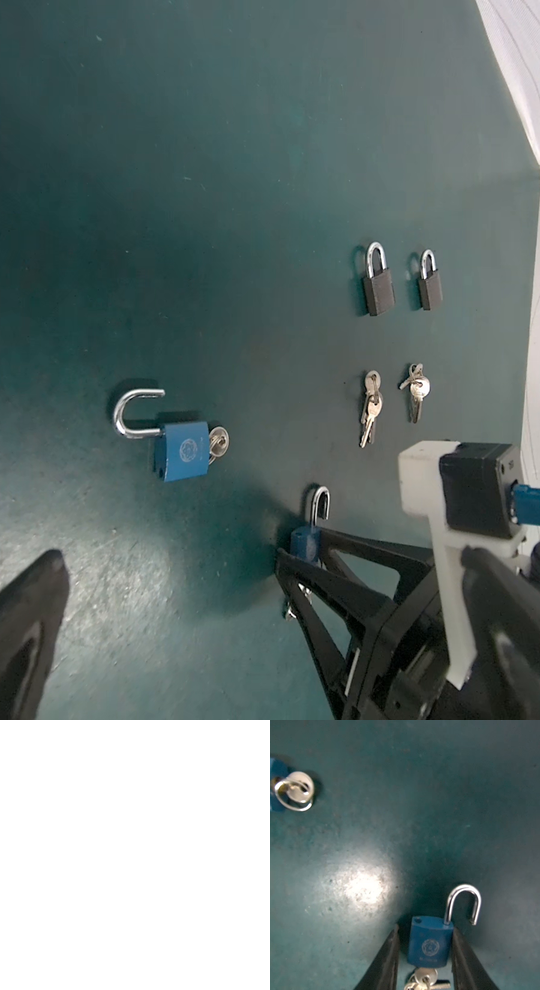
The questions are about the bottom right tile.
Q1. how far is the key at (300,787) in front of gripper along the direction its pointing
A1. approx. 2.5 cm

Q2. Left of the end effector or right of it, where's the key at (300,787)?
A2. left

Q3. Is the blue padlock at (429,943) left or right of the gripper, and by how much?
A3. 0.3 cm right

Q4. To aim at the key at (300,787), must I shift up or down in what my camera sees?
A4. up

